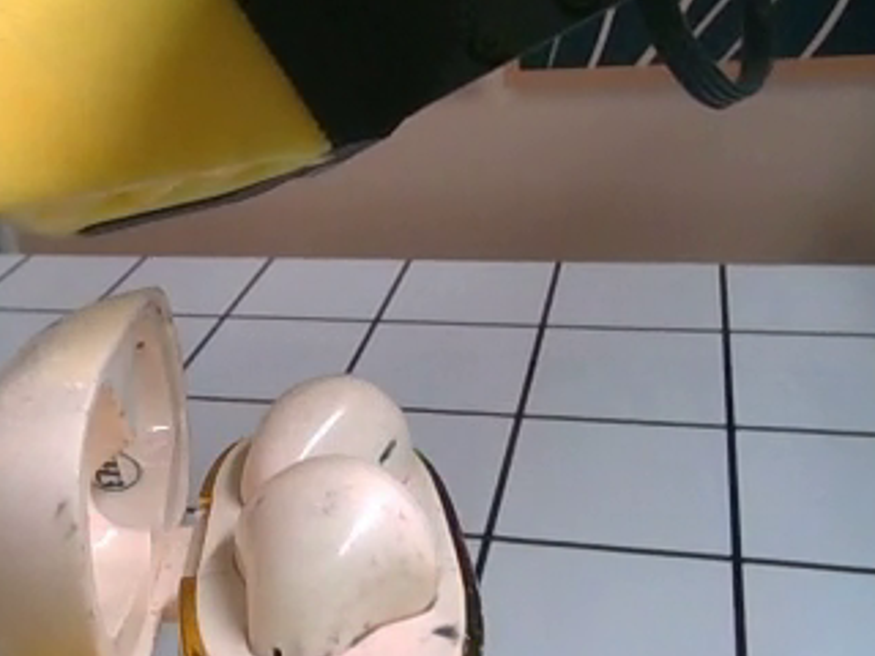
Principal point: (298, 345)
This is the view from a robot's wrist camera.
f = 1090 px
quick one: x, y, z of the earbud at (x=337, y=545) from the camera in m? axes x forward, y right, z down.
[0.071, 0.003, 0.013]
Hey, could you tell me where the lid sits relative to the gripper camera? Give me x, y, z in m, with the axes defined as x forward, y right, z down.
[0.069, -0.015, 0.008]
